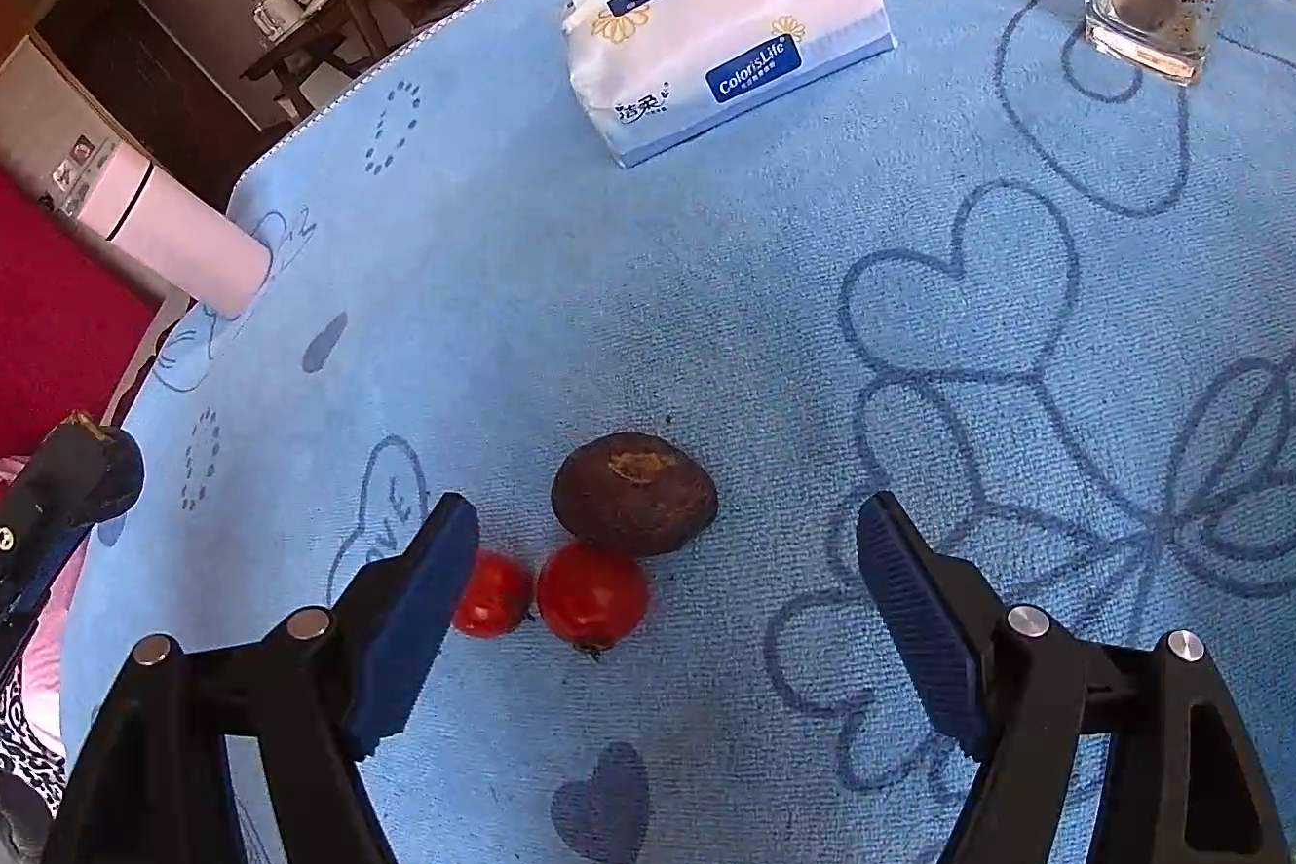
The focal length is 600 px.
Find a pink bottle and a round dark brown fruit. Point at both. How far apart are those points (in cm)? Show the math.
Pink bottle: at (183, 254), depth ≈ 31.7 cm
Round dark brown fruit: at (632, 492), depth ≈ 13.9 cm
Gap across the image ≈ 34.1 cm
Depth gap = 31.7 − 13.9 = 17.8 cm
Straight-line distance = √(gap across the image² + depth gap²) = √(34.1² + 17.8²) = 38.5 cm
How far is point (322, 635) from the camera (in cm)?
6.7
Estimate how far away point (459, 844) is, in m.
0.129
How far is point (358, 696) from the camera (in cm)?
6.1
